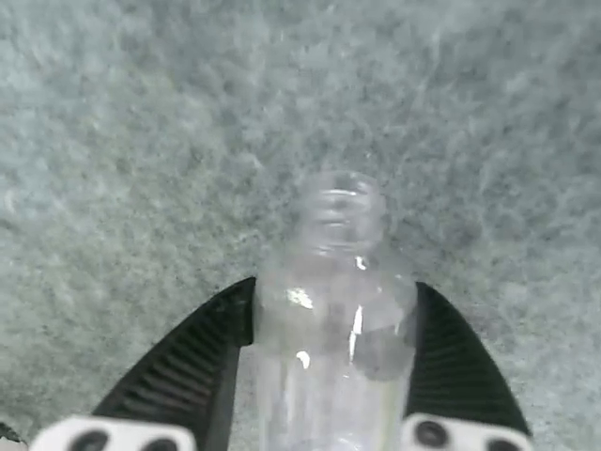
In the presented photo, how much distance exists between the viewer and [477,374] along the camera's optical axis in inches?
3.65

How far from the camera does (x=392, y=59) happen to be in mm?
105

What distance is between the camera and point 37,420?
0.171 meters

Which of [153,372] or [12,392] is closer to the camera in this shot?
[153,372]

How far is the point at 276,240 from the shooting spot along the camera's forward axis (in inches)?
4.97

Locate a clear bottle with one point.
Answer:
(331, 311)

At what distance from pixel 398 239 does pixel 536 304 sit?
0.166 feet

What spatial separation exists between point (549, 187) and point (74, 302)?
152mm

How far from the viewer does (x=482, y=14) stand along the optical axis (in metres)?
0.100

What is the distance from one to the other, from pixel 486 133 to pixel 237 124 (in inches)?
2.60

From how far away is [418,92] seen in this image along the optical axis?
0.108 meters

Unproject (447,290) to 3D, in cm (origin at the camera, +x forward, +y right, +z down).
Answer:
(13.3, 4.3, 2.0)

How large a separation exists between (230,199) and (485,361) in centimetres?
7.9

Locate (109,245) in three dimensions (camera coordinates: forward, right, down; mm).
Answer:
(134, -63, 6)

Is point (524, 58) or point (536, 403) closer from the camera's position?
point (524, 58)

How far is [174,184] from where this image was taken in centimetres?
12.3

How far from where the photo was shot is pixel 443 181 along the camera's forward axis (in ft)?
0.386

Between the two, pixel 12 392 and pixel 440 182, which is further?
pixel 12 392
